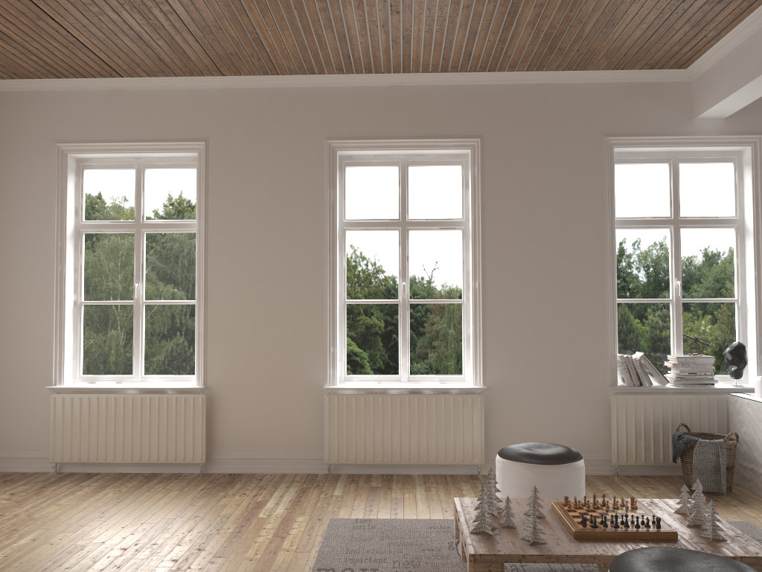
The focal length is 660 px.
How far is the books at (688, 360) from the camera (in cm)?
509.5
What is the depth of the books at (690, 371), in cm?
508.6
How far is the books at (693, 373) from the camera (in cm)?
509.2
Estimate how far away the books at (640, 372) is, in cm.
511.1
